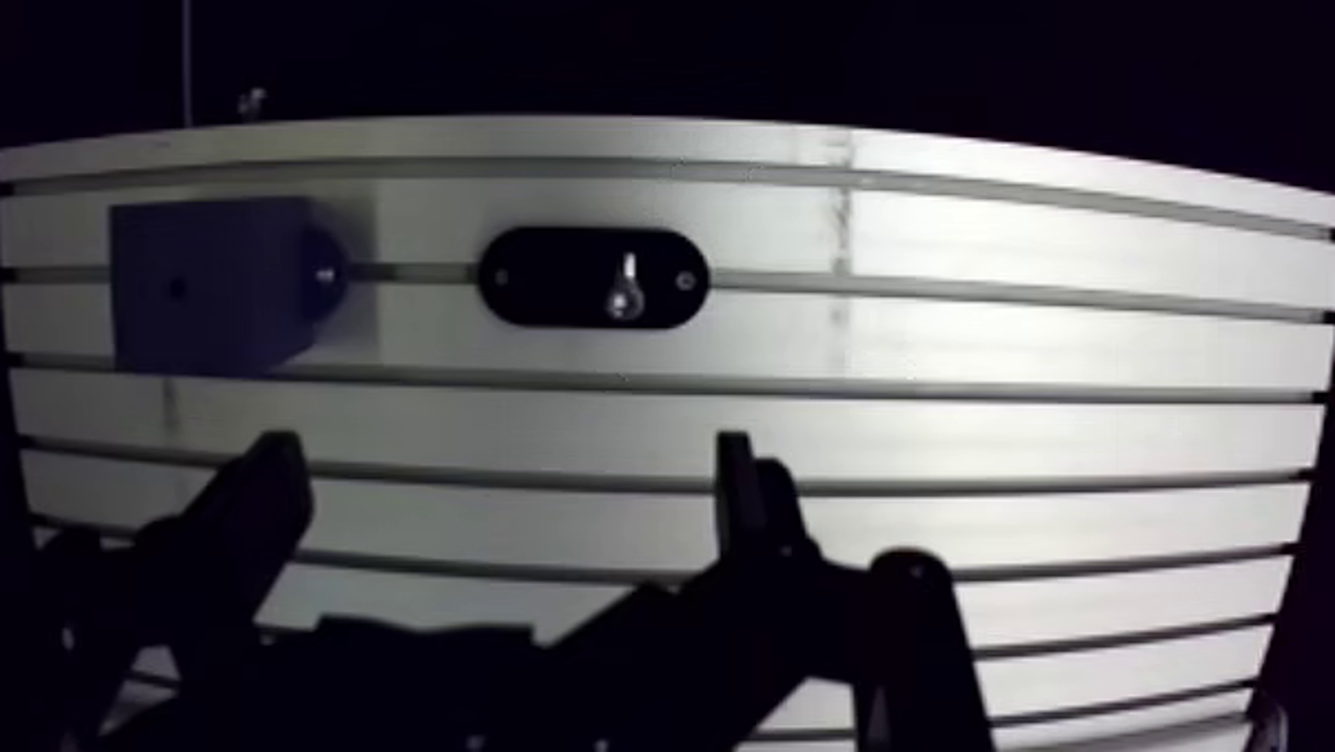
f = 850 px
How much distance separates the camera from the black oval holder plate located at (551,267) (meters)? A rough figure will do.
Maybe 0.38 m.
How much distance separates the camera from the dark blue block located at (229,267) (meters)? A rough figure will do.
Maybe 0.32 m.
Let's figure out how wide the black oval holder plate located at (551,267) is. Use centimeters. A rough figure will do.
roughly 4 cm
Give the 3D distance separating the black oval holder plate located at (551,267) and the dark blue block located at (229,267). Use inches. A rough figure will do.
Best guess: 6 in.
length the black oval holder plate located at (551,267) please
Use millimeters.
104 mm or so.
